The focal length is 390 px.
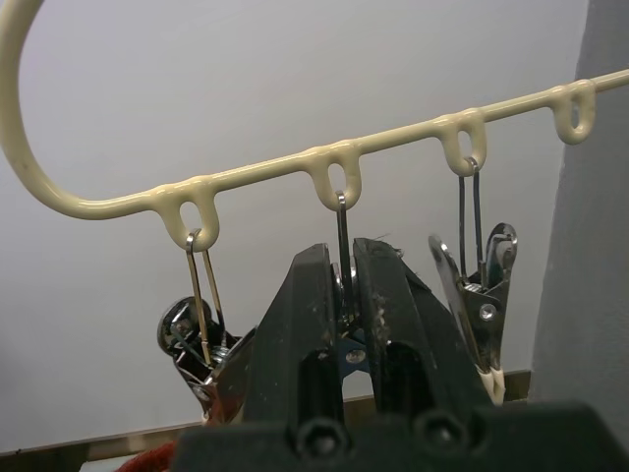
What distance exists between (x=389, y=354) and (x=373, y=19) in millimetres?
759

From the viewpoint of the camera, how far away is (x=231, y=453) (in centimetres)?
4.8

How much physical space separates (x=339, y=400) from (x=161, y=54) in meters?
0.773

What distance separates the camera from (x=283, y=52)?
70.9cm

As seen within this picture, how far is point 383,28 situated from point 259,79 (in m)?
0.245

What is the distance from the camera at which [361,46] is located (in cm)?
71.3

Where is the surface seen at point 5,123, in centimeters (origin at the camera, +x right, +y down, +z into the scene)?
(-8.7, -3.1, 10.6)

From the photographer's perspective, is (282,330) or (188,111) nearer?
(282,330)

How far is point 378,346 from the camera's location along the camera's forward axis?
67 mm

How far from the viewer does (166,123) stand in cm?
73.2

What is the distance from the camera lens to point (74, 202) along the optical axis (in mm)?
113

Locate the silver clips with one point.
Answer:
(483,285)

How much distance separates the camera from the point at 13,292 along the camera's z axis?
2.593 ft

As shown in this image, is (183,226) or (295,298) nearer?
(295,298)

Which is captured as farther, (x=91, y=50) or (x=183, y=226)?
(x=91, y=50)

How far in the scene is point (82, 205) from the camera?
11.3 centimetres

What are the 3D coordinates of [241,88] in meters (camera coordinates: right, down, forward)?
(-0.143, -0.273, 0.725)

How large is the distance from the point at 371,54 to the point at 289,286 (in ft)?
2.394
